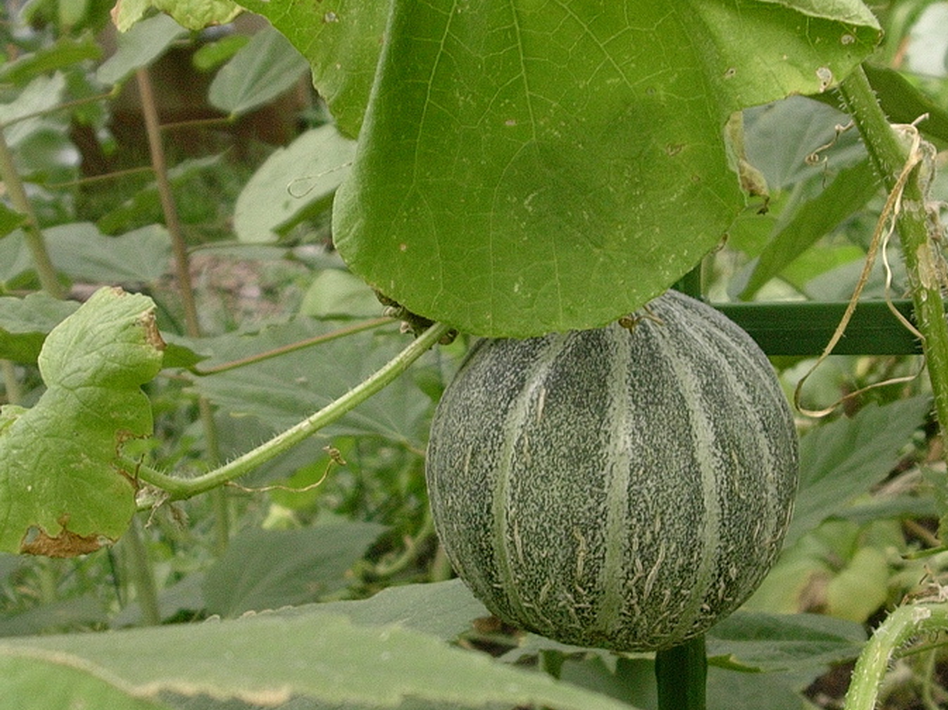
The hairy vine stem @ (920, 286) closer than 98 cm to the lens?
A) Yes
B) No
Answer: A) Yes
For this image, determine the depth of the green striped melon.
A) 77 cm
B) 361 cm
C) 36 cm
D) 167 cm
Answer: A) 77 cm
depth of the spot at (678, 90)
A) 69 cm
B) 115 cm
Answer: A) 69 cm
How far away from the viewer does the spot at (533, 417) sit?
A) 22 cm
B) 78 cm
C) 12 cm
D) 41 cm
Answer: B) 78 cm
how far away is the spot at (373, 250) from the camera in this shot
A) 16 cm
B) 73 cm
C) 157 cm
D) 34 cm
Answer: B) 73 cm
Roughly how far is the green striped melon @ (616, 476) from the hairy vine stem @ (920, 286) in the actual scene?
A) 100 cm
B) 27 cm
C) 52 cm
D) 14 cm
Answer: D) 14 cm
Where along the depth axis is the spot at (592, 499), counting from the camera?
A) 132 cm
B) 77 cm
Answer: B) 77 cm
How far are the spot at (373, 250) and the spot at (533, 417) from each other?
A) 10 cm
B) 6 cm
Answer: A) 10 cm
